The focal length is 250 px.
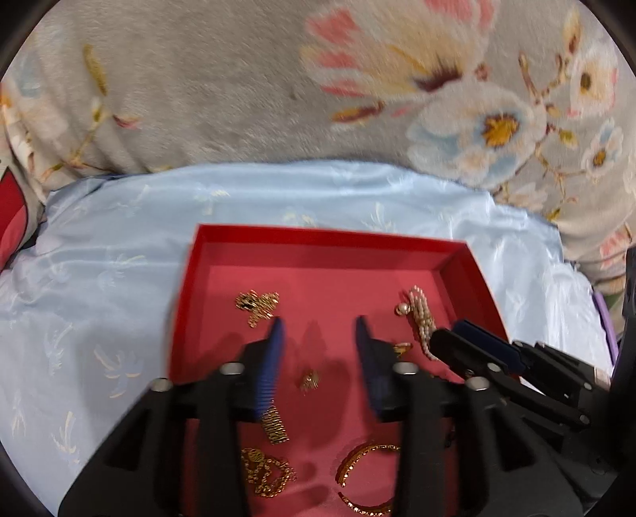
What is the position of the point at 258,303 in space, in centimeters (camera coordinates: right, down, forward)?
(-4.7, 3.5, 18.4)

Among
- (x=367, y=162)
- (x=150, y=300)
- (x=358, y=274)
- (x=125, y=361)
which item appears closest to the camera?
(x=125, y=361)

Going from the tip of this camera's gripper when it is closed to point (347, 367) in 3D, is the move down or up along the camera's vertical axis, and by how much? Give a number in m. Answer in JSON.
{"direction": "down", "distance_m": 0.046}

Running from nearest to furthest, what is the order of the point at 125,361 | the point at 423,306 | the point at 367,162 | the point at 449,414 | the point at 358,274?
the point at 449,414
the point at 125,361
the point at 423,306
the point at 358,274
the point at 367,162

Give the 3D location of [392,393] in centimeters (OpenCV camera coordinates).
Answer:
(2.5, 4.4, 6.9)

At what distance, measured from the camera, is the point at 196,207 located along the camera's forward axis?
8.64 inches

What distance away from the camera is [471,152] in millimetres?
265

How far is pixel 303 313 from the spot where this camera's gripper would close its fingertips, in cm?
5.9

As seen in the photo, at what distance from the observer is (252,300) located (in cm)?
18.4

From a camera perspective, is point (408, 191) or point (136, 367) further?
point (408, 191)

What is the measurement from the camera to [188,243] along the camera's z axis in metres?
0.198

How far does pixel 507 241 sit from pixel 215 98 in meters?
0.414

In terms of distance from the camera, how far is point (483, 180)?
31.3cm

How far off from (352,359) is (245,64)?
268 mm

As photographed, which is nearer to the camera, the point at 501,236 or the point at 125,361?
the point at 125,361

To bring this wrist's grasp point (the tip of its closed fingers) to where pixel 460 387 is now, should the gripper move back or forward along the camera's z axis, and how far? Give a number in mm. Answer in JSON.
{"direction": "back", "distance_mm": 63}

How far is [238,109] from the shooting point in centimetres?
20.6

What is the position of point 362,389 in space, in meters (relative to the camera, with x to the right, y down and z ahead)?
(0.033, 0.096, 0.158)

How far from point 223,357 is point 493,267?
0.307 metres

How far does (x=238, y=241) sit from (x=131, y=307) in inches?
4.31

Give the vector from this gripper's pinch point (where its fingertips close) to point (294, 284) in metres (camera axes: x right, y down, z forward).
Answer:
(-0.019, -0.013, 0.070)

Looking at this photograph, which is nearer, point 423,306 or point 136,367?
point 136,367

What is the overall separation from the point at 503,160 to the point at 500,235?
11.7 centimetres

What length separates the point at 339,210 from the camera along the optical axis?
0.809 feet

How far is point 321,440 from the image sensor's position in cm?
13.0

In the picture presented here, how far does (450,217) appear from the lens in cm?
26.1

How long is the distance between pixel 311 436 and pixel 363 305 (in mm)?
113
